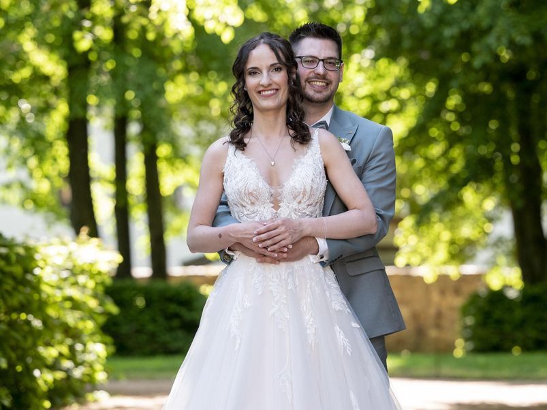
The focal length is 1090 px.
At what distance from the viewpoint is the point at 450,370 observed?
586 inches

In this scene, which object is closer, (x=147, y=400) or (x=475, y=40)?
(x=147, y=400)

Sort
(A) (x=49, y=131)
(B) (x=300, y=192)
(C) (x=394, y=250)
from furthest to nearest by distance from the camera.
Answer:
(C) (x=394, y=250) > (A) (x=49, y=131) > (B) (x=300, y=192)

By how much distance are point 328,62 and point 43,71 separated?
626 inches

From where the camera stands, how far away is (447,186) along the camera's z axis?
18.3 meters

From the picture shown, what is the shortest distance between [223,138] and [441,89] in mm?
13356

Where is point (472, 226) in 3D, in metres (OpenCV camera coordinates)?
(3.90, 0.42, 21.31)

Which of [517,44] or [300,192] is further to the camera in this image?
[517,44]

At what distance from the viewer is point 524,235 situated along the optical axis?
1957cm

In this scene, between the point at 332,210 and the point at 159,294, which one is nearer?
the point at 332,210

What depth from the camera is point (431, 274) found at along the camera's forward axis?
21.5m

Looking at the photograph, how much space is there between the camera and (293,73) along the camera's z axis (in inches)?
190

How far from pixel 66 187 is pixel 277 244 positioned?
2571 cm

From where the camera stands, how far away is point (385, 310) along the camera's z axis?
5036 millimetres

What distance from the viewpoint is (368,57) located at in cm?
1895

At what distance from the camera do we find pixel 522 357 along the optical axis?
16809 mm

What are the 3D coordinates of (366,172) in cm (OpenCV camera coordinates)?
(43, -15, 503)

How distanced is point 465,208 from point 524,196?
5.53 feet

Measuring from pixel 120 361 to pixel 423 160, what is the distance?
6.94 m

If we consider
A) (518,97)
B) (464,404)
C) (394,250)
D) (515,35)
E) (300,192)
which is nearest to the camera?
(300,192)

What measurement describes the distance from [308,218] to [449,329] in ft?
59.4

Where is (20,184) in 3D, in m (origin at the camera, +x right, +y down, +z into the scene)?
(-5.55, -0.44, 24.01)

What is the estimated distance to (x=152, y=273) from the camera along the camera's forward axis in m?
20.7
